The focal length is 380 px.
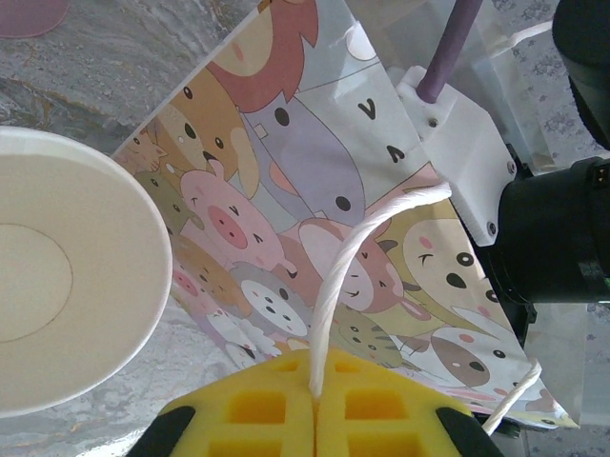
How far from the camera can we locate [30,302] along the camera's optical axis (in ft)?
0.65

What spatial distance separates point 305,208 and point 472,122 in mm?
81

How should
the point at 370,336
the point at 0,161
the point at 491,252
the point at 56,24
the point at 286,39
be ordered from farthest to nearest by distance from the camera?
the point at 56,24, the point at 370,336, the point at 491,252, the point at 0,161, the point at 286,39

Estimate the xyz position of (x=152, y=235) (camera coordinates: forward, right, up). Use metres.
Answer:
(0.148, -0.063, -0.003)

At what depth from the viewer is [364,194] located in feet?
0.40

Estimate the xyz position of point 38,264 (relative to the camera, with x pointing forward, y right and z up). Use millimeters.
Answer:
(202, -148, -19)

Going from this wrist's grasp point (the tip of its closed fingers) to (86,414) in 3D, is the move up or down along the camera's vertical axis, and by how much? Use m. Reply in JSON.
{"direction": "down", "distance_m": 0.098}

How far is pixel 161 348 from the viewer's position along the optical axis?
0.31 meters

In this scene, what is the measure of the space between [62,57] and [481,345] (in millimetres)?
349

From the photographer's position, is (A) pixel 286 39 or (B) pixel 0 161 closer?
(A) pixel 286 39

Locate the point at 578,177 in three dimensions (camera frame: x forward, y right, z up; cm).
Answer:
(14.3, 10.4, 2.0)

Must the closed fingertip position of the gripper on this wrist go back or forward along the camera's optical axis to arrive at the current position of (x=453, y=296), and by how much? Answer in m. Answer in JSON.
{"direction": "forward", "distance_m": 0.039}

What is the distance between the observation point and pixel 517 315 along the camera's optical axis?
0.17m

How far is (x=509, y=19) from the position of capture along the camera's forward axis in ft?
2.51

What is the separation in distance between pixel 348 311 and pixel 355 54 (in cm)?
11.9

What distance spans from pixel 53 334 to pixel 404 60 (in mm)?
234

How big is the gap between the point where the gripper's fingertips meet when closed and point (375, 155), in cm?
6.0

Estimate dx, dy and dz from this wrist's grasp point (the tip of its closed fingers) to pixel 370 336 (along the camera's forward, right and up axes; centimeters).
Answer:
(8.8, 2.8, -1.7)

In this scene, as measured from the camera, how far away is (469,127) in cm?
15.5

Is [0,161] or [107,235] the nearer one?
[0,161]

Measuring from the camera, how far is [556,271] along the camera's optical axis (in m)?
0.14

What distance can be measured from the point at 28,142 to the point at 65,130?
7.58 inches

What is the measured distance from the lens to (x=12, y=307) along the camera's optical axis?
0.19 meters

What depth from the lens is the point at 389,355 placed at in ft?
0.60

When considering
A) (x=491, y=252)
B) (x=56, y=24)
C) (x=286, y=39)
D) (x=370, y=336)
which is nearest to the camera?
(x=286, y=39)

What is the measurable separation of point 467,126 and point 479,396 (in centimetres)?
11.9
